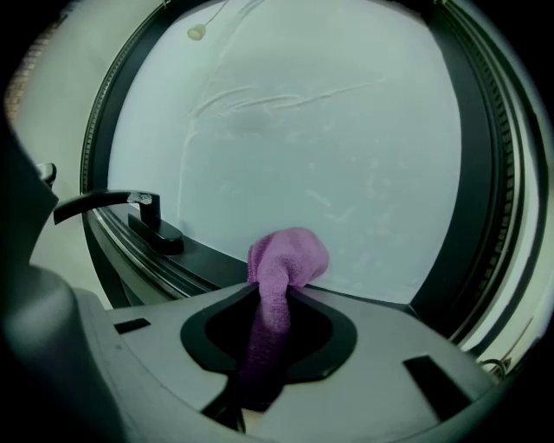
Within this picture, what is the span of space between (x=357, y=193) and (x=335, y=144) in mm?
55

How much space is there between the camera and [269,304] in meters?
0.093

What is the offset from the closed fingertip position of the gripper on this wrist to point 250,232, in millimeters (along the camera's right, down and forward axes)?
(-24, -39, 43)

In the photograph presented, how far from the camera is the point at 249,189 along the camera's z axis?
14.1 cm

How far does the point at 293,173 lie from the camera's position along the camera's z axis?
12.9 centimetres

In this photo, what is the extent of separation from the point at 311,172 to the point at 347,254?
9.7 cm

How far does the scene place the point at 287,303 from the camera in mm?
94

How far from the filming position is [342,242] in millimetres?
132

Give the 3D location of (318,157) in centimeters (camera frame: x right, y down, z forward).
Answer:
(4.1, -6.3, 12.2)

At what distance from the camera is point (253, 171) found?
0.137 meters

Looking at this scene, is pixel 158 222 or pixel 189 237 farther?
pixel 189 237

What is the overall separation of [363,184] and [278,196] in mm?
91

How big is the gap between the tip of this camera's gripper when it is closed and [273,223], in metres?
0.061

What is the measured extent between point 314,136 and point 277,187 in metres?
0.066

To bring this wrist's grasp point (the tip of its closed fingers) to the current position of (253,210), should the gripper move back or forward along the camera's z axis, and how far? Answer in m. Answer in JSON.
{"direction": "forward", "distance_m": 0.038}

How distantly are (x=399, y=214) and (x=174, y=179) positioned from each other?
29.5 centimetres

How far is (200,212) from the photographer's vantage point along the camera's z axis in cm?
15.8

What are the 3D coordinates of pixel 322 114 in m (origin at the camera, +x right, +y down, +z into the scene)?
(0.047, -0.111, 0.112)

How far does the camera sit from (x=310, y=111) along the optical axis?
11.3 cm

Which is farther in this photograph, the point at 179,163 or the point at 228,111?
the point at 179,163

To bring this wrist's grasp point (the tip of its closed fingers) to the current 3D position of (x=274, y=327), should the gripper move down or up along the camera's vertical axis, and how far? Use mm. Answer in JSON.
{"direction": "down", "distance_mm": 33}

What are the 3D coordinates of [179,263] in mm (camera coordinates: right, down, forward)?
(-103, 46, 115)

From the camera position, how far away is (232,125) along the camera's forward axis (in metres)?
0.131

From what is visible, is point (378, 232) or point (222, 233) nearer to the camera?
point (378, 232)

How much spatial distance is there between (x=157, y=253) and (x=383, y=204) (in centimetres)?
25.3
